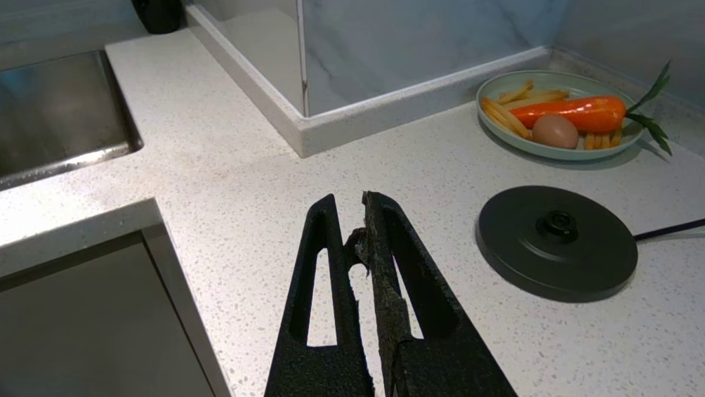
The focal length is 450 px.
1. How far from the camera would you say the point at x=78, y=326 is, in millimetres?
About 564 millimetres.
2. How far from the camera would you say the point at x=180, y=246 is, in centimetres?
About 44.0 centimetres.
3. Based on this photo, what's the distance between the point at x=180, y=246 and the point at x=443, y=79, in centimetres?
About 39.8 centimetres.
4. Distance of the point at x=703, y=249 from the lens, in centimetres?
About 45.2 centimetres.
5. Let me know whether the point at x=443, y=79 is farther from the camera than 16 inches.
Yes.
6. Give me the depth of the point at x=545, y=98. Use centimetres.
About 63.1 centimetres.
